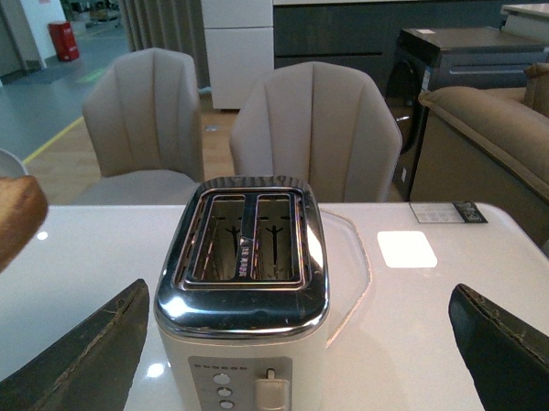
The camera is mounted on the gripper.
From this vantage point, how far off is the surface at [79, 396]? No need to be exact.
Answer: 7 centimetres
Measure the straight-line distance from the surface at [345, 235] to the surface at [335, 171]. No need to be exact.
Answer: 52 centimetres
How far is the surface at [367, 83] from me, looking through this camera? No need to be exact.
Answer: 108 centimetres
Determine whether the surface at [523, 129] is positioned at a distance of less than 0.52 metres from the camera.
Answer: nope
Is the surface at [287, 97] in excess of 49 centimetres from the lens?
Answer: yep
